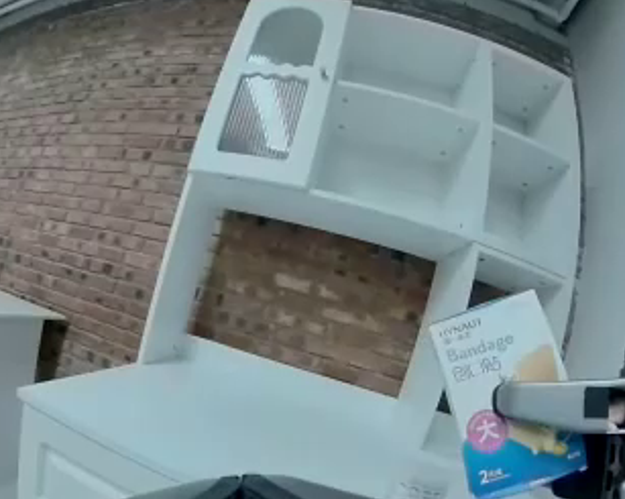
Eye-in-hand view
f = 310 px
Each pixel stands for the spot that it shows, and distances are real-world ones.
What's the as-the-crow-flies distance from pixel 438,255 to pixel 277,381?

Approximately 0.588 meters.

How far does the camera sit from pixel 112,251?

Approximately 1.011 meters.

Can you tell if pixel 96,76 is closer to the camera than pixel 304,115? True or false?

False.

